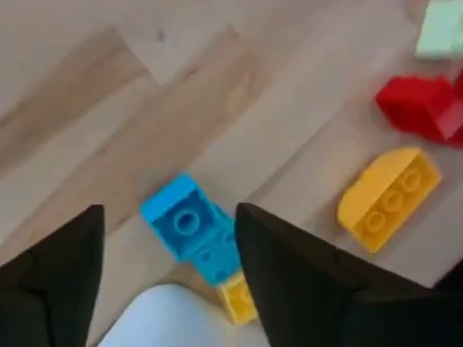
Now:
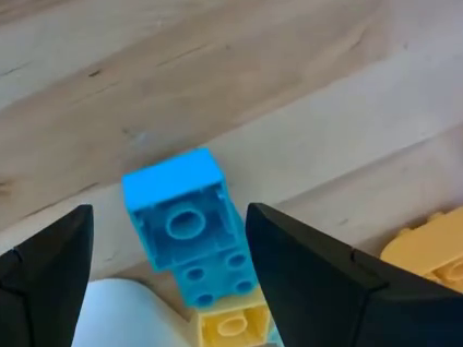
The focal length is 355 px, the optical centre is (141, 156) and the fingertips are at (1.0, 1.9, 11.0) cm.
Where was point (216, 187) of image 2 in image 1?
[196, 192]
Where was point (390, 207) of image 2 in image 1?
[330, 175]
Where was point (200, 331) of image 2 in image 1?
[229, 303]
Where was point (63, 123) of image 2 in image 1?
[94, 185]
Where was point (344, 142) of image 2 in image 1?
[274, 141]
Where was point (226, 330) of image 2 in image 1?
[247, 297]
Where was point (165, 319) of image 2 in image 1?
[205, 310]
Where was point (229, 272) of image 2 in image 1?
[229, 248]
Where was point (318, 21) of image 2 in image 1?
[221, 80]
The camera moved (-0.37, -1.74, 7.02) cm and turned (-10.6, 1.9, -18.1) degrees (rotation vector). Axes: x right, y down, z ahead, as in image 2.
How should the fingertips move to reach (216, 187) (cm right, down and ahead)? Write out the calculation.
Match in image 1: (196, 192)
Lens distortion: small
With the camera's turn undone = (196, 192) rotated by (10.6, -1.9, 18.1) degrees = (180, 141)
Disparity in y = 141 - 187 = -46 px
Pixels from centre = 141 - 156 = -15 px
Depth = (focal length * move down - pixels from centre * move ahead) / disparity = (355 * (-1.74) - (-15) * 7.02) / (-46) = (-617.7 - (-105.3)) / (-46) = -512.4 / (-46) = 11.1 cm
Right of the camera = (x - centre x) * depth / focal length = (216 - 141) * 11.1 / 355 = 2.3 cm
Down from the camera = (y - centre y) * depth / focal length = (187 - 156) * 11.1 / 355 = 1.0 cm
Offset = (right, down, depth) - fingertips = (2.3, 1.0, 11.1) - (1.0, 1.9, 11.0) = (1.3, -0.9, 0.1) cm
Is that point where the fingertips would close? maybe
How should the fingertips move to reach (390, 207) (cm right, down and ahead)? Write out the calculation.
Match in image 1: (330, 175)
Lens distortion: small
With the camera's turn undone = (330, 175) rotated by (10.6, -1.9, 18.1) degrees = (309, 165)
Disparity in x = 309 - 390 = -81 px
Pixels from centre = 309 - 141 = 168 px
Depth = (focal length * move right - pixels from centre * move ahead) / disparity = (355 * (-0.37) - 168 * 7.02) / (-81) = (-131.35 - 1179.36) / (-81) = -1310.71 / (-81) = 16.2 cm
Right of the camera: about 11.5 cm
Down from the camera: about 2.4 cm
Offset = (right, down, depth) - fingertips = (11.5, 2.4, 16.2) - (1.0, 1.9, 11.0) = (10.5, 0.5, 5.2) cm
Is that point where the fingertips would close? no
